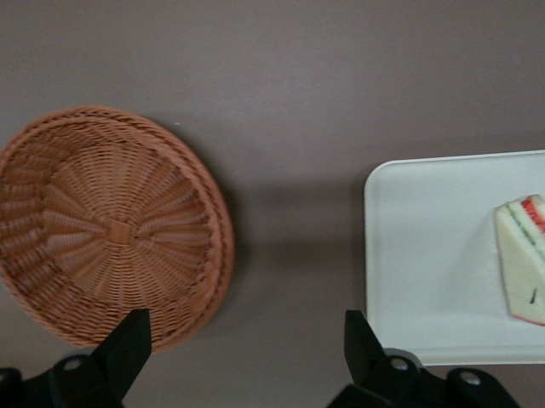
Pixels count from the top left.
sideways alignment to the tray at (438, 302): 217 millimetres to the right
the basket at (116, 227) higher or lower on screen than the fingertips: higher
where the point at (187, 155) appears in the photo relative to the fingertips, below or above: above
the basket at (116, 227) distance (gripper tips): 312 millimetres
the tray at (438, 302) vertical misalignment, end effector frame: 105 millimetres down
